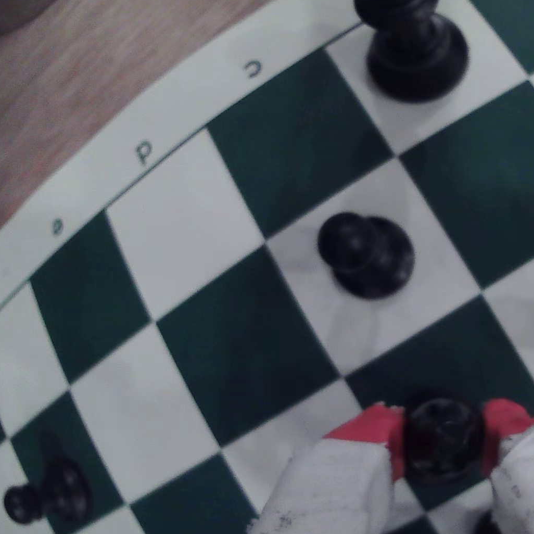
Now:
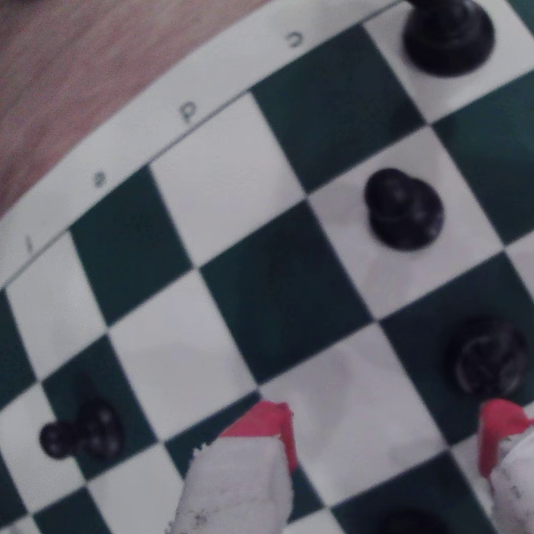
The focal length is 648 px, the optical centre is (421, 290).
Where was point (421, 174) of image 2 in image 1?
[387, 213]
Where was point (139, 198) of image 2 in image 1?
[96, 246]
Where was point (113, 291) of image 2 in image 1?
[73, 345]
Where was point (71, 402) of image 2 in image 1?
[38, 460]
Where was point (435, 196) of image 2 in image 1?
[403, 237]
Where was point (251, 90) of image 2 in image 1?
[207, 127]
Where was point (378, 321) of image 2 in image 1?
[344, 378]
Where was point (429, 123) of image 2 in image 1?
[397, 155]
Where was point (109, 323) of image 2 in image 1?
[71, 379]
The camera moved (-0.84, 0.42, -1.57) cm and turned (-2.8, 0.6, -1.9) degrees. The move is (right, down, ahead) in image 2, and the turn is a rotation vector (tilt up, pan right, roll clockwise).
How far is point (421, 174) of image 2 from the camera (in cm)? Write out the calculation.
In image 1: (387, 213)
Lens distortion: small
Corrected for the turn = (387, 213) rotated by (2.8, -0.6, 1.9) degrees = (383, 179)
Shift in x = 383 − 421 = -38 px
Pixels from centre = 383 − 421 = -38 px
Depth = (focal length × move right − pixels from centre × move ahead) / shift = (648 × (-0.84) − (-38) × (-1.57)) / (-38) = (-544.32 − 59.66) / (-38) = -603.98 / (-38) = 15.9 cm
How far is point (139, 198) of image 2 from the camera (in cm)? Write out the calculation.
In image 1: (96, 246)
Lens distortion: too large to triangulate
Depth ≈ 17.1 cm
